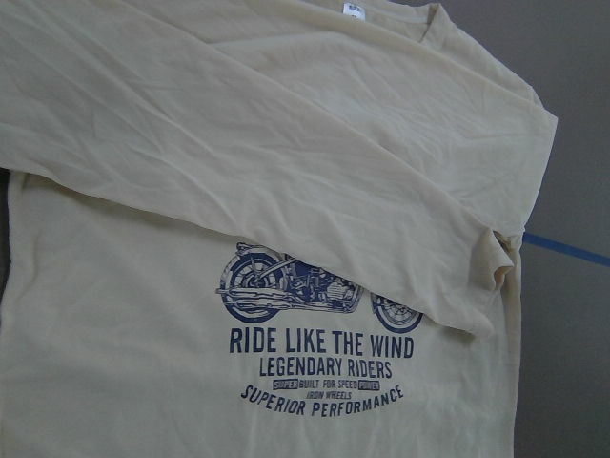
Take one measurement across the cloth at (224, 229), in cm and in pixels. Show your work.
Physical size ≈ 40.7 cm
Edges: (10, 229), (522, 229)
Apparent size = 522 - 10 = 512 px
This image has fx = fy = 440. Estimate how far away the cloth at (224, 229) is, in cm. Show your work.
Distance from the camera = focal length * physical size / apparent size = 440 * 40.7 / 512 = 35.0 cm
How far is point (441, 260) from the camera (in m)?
0.39
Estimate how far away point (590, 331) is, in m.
0.46
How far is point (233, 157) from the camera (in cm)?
31.8
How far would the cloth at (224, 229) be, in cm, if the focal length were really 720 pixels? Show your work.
Distance from the camera = focal length * physical size / apparent size = 720 * 40.7 / 512 = 57.2 cm
